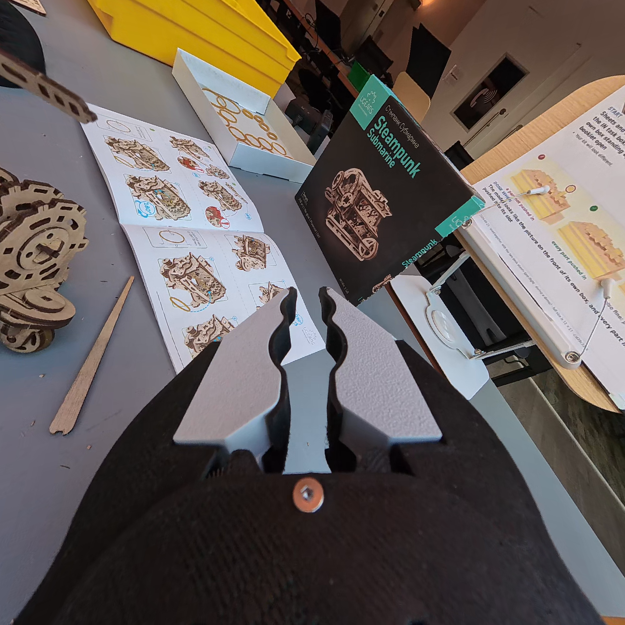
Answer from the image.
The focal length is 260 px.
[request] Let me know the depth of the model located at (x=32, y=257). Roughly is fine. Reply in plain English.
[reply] I'd estimate 118 mm.
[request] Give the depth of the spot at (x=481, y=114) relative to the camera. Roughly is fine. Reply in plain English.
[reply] Around 3761 mm.
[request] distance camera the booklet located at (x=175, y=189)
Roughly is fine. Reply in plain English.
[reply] Around 248 mm.
